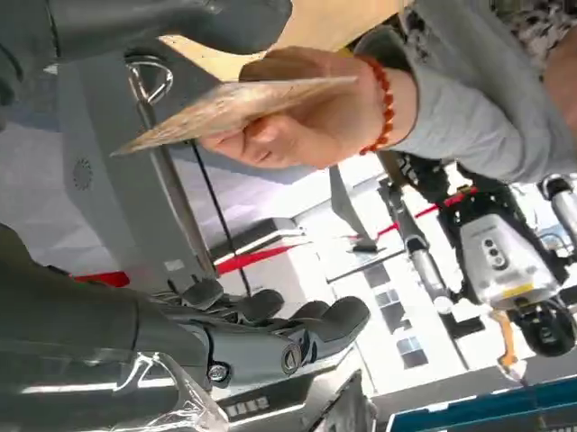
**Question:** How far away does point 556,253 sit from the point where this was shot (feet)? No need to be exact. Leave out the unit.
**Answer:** 5

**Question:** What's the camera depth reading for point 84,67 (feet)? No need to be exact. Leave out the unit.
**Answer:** 4

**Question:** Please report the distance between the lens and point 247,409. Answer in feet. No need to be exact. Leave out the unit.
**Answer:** 18

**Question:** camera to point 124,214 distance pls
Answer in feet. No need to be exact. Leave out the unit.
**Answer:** 3

